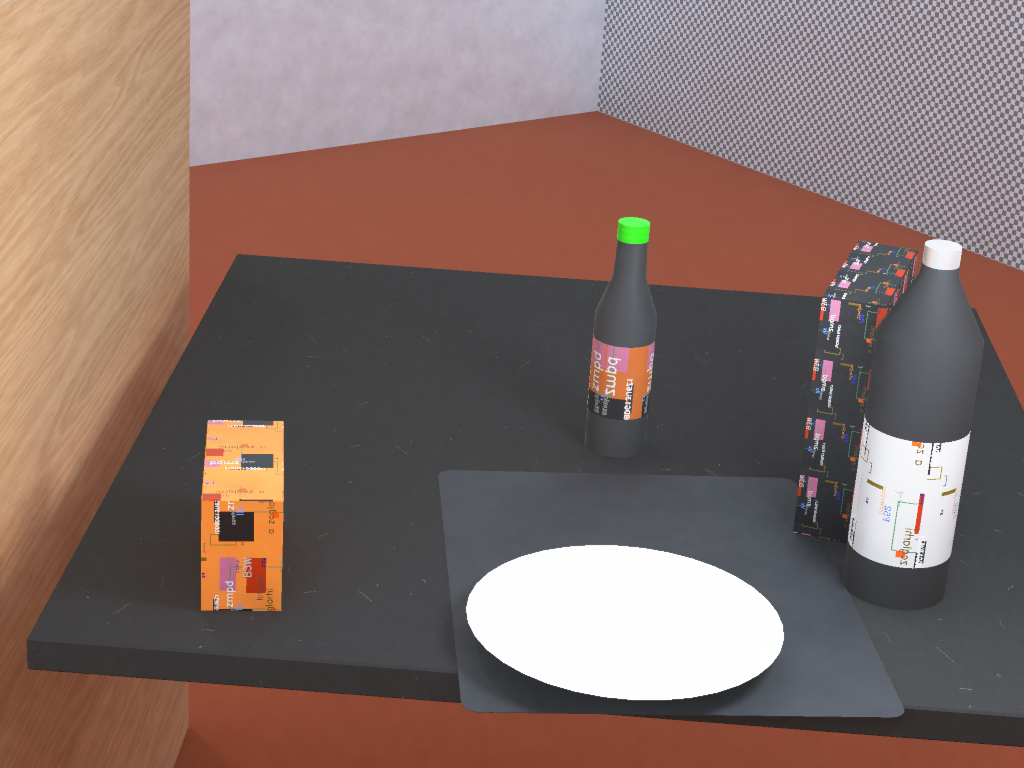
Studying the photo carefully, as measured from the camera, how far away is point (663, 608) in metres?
1.704

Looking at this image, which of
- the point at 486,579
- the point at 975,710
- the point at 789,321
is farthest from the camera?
the point at 789,321

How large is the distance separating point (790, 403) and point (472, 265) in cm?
249.1

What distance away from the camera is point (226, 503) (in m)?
1.626

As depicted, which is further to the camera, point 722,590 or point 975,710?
point 722,590

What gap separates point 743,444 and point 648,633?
424 mm

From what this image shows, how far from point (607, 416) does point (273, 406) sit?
1.121 feet

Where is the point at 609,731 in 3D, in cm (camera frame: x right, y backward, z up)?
(13.4, -280.9, -47.7)

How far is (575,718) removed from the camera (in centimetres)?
283.5

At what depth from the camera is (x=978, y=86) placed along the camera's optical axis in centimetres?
480.8

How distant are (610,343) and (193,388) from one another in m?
0.443

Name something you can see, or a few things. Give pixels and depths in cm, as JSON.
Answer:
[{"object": "bottle", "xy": [915, 439], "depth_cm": 167.7}]

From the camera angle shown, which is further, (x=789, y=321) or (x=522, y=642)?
(x=789, y=321)

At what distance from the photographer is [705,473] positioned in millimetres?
1973

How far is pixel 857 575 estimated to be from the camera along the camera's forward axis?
1.747 metres

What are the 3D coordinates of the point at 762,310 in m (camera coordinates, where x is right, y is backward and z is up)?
(0.296, -2.415, 0.087)

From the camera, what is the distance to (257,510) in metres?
1.631

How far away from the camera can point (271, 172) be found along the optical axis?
16.965 feet
